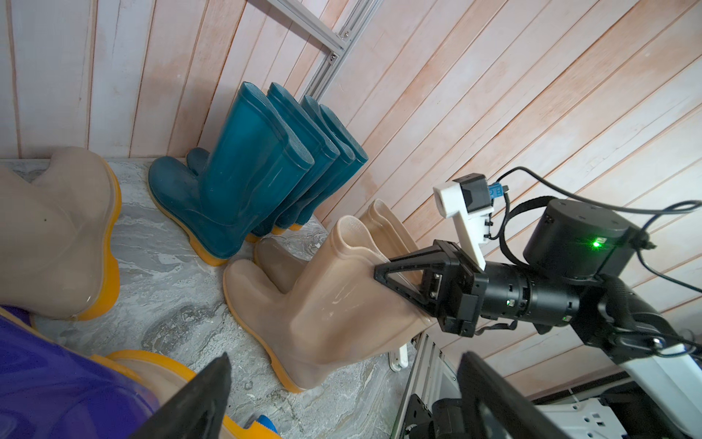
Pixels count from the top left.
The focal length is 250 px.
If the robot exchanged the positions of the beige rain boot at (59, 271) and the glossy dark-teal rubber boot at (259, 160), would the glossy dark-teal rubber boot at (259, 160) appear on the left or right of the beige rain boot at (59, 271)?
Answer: left
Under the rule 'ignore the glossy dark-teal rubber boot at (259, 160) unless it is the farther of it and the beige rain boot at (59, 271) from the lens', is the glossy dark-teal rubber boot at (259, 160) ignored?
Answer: no
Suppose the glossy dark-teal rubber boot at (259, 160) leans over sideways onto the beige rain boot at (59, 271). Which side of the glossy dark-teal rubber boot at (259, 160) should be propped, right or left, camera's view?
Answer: left
